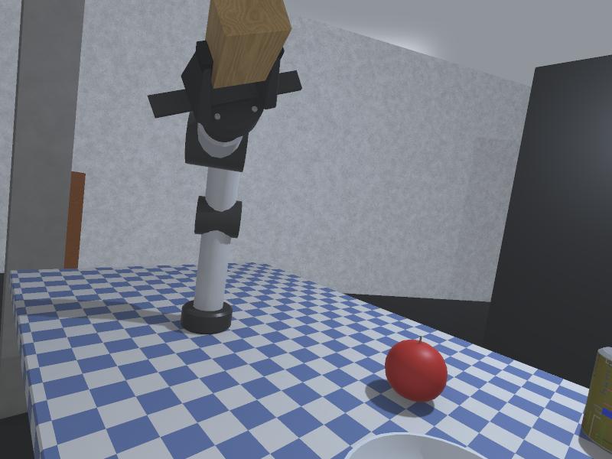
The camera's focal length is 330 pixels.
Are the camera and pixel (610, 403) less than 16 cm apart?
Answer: No.
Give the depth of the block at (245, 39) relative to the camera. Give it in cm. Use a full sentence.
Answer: The distance between the camera and the block at (245, 39) comes out to 19.2 cm.
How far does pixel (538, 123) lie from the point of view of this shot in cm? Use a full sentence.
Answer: Relative to the camera, pixel (538, 123) sits at a depth of 140.1 cm.
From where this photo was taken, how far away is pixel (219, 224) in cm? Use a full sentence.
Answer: The depth of pixel (219, 224) is 54.2 cm.
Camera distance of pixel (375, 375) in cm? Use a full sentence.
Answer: The range from the camera to pixel (375, 375) is 49.2 cm.
